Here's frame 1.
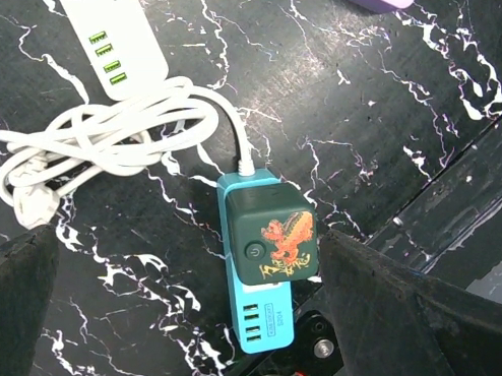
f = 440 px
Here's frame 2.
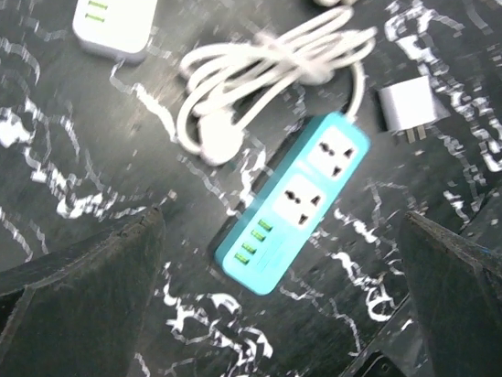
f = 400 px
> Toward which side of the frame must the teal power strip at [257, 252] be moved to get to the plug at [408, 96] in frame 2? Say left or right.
Right.
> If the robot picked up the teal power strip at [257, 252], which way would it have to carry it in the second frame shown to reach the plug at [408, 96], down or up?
Up.
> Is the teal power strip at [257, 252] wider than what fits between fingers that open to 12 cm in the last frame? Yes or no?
No.
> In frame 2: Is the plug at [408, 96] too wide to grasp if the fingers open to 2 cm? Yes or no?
Yes.
